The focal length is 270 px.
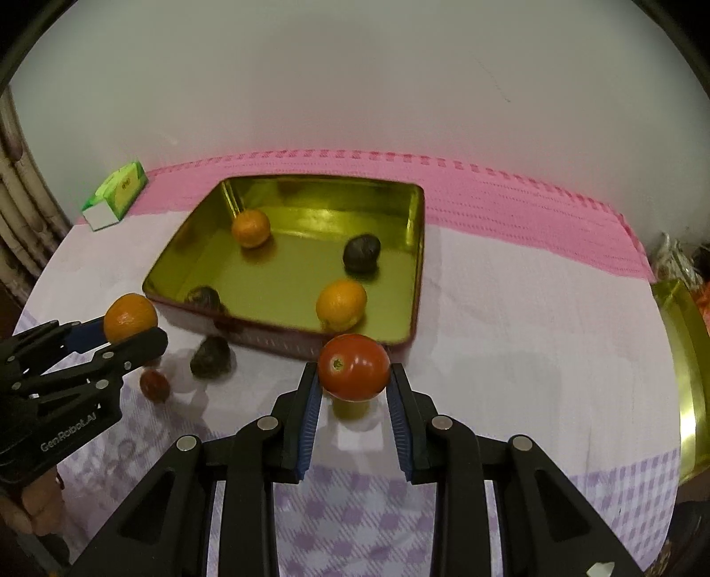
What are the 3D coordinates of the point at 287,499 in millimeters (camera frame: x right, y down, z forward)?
(-43, 133, 145)

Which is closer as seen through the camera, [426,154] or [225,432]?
[225,432]

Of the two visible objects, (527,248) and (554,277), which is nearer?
(554,277)

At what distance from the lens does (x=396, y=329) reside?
0.702 feet

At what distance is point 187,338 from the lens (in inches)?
8.53

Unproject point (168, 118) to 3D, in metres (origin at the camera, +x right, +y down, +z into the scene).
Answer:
(-0.352, -0.350, 0.345)

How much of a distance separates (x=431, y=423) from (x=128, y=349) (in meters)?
0.155

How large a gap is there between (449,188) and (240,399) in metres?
0.329

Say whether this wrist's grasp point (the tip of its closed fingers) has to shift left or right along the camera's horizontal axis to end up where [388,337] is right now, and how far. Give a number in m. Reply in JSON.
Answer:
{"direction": "right", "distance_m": 0.027}

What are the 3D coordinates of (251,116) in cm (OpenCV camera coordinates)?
(-16.4, -30.1, 34.7)

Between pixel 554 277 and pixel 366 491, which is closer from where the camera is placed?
pixel 366 491

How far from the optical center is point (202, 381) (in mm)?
195

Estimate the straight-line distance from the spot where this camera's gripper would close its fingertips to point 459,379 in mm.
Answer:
101

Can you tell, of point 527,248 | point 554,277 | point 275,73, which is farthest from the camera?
point 275,73

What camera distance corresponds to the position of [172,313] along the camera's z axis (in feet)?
0.620

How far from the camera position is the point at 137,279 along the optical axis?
0.263 meters

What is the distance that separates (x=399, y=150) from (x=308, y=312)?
0.292 meters

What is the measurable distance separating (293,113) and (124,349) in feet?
1.278

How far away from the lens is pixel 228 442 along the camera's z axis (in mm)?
72

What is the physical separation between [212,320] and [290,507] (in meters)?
0.140

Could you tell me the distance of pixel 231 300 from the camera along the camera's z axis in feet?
0.781

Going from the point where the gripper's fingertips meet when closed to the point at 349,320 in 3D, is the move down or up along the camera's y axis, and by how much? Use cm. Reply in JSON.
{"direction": "up", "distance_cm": 2.3}

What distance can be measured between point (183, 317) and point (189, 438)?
150 mm

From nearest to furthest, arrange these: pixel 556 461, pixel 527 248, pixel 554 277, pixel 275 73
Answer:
pixel 556 461 < pixel 554 277 < pixel 527 248 < pixel 275 73

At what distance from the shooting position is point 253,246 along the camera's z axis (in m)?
0.265

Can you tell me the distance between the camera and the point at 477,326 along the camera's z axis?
0.695ft

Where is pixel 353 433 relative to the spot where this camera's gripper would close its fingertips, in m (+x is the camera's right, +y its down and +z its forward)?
(-0.001, 0.053, 0.042)
